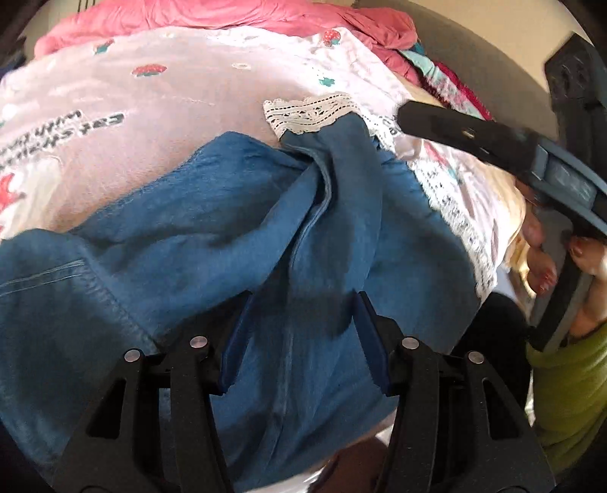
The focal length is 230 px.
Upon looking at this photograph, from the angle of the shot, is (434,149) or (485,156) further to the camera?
(434,149)

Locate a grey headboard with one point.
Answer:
(474, 61)

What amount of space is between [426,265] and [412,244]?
23 millimetres

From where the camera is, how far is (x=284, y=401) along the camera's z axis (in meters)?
0.09

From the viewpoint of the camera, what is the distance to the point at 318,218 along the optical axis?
14.2 centimetres

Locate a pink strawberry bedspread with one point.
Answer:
(159,99)

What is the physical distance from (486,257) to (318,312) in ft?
0.83

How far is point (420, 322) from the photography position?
15.0 centimetres

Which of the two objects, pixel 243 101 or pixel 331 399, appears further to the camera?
pixel 243 101

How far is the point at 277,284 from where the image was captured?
121 mm

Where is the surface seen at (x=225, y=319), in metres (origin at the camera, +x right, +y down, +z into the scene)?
(-0.032, 0.032, 0.089)

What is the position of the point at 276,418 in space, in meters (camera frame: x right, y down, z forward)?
(-0.013, 0.084, 0.087)

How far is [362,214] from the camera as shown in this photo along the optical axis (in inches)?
5.80

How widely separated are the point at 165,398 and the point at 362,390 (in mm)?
105

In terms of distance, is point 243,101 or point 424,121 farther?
point 243,101

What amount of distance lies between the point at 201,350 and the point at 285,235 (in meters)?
0.07

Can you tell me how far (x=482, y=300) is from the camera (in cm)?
20.8

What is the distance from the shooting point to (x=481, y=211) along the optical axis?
11.92 inches

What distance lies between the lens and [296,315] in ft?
0.38
